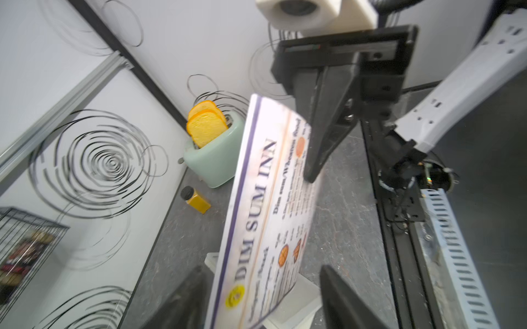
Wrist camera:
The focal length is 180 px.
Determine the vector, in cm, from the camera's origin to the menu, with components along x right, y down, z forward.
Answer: [0.8, 2.0, 12.0]
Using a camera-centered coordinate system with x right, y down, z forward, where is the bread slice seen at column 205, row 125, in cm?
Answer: [-16.9, -11.7, 55.7]
